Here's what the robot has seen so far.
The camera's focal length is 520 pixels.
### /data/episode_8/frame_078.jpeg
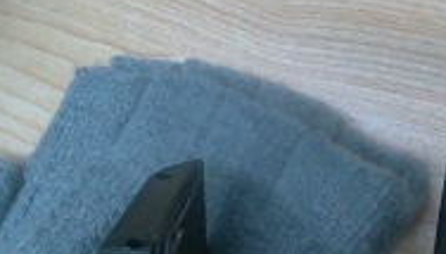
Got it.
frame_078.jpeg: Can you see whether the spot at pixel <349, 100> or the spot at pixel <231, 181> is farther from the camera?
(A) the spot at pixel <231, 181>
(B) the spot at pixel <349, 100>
B
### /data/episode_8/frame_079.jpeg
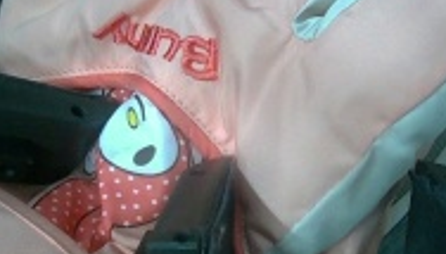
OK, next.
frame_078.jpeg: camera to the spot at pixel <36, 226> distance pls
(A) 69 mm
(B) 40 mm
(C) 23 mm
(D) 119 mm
D
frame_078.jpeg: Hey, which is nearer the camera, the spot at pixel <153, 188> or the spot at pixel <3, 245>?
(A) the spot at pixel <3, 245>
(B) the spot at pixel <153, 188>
B
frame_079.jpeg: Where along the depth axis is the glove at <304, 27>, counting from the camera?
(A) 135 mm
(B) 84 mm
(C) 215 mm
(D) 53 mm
B
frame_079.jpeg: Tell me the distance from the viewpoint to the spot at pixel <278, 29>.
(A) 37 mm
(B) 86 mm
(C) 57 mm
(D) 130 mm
B
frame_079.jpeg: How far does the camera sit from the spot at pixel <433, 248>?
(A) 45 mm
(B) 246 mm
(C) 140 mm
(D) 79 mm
D
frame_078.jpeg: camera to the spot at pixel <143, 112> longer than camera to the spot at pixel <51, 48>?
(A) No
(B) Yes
A
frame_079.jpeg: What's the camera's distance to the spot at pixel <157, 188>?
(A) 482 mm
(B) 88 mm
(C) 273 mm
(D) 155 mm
B
